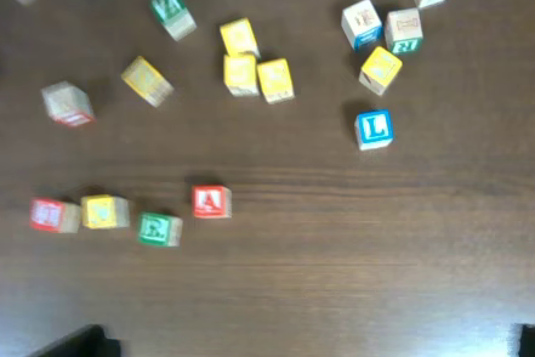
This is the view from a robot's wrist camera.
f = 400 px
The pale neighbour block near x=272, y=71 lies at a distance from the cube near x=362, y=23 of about 10.3cm.
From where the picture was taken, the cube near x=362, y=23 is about 40.0cm away.
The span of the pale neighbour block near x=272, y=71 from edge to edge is 3.0cm.
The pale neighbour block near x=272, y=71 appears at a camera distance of 40.0cm.
